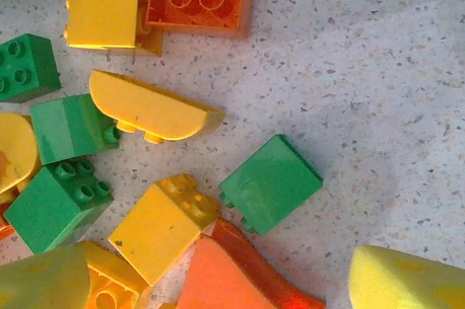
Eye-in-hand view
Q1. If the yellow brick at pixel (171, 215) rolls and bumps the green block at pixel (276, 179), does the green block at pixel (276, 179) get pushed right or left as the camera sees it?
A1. Right.

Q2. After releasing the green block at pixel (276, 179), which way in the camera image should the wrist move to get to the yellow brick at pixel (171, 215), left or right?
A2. Left.

